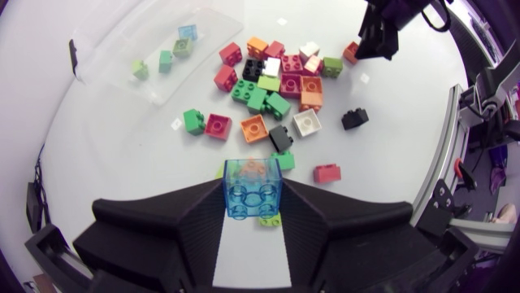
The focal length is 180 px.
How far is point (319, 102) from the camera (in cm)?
24.6
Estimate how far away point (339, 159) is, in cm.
25.6
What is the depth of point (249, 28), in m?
0.322
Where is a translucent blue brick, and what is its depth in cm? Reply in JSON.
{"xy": [253, 186], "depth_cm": 9.6}
